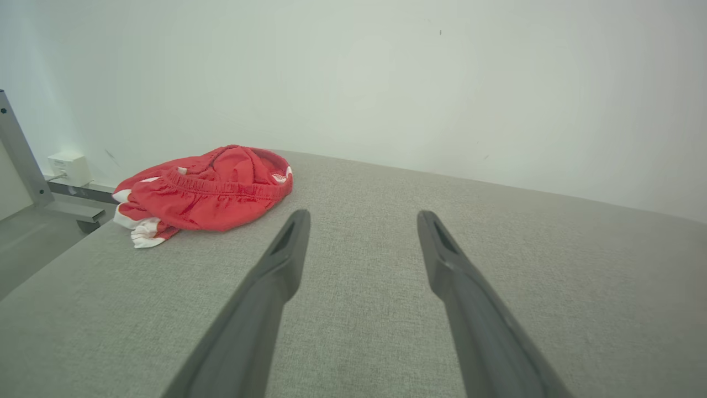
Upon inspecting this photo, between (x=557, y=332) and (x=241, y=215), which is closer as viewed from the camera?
(x=557, y=332)

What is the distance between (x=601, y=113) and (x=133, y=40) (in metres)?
1.099

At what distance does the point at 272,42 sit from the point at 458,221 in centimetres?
55.2

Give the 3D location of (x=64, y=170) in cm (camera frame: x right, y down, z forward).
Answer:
(-87.9, -12.2, 76.2)

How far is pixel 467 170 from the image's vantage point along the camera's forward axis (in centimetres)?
67.5

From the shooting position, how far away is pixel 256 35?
0.574 metres

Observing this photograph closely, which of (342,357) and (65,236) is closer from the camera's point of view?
(342,357)

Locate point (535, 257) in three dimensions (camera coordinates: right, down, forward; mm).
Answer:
(204, 52, 295)

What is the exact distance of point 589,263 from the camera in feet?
0.978

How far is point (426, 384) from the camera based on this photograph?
0.185m

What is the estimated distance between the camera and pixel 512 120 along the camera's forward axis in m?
0.607

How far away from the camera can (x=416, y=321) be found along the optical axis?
21.9 cm

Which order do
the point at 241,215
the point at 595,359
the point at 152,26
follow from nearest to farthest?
the point at 595,359 < the point at 241,215 < the point at 152,26

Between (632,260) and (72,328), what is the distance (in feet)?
1.877

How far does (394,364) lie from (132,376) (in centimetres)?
17.9

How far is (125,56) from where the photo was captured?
0.621 metres

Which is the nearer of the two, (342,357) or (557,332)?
(342,357)

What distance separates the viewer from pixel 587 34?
515 mm

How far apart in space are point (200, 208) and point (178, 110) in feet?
1.799

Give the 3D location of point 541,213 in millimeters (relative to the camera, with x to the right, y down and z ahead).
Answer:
(279, 3, 392)

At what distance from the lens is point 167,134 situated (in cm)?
70.4

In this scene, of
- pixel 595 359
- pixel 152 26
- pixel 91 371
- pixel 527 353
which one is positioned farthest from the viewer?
pixel 152 26

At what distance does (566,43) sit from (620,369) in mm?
618
